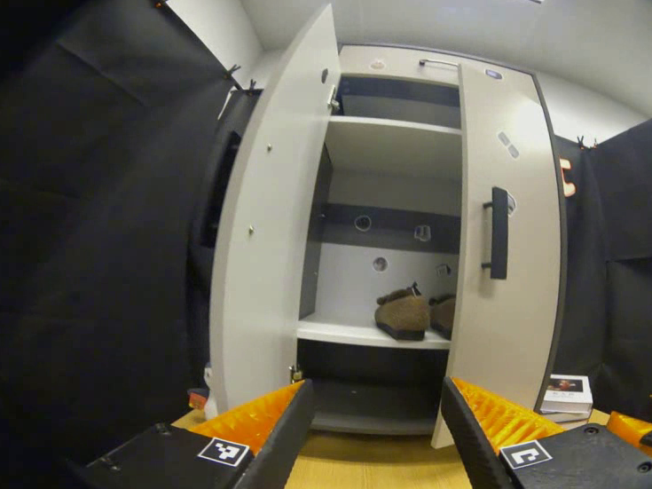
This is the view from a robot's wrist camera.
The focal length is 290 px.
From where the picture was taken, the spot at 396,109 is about 25.6 in away.
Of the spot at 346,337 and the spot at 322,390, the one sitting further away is the spot at 322,390.
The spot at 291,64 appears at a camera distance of 10.9 in.
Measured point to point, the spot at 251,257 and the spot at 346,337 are 9.9 in apart.
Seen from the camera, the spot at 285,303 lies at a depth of 16.1 in.
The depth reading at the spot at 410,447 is 18.3 in.
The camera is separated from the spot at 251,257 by 11.1 in.
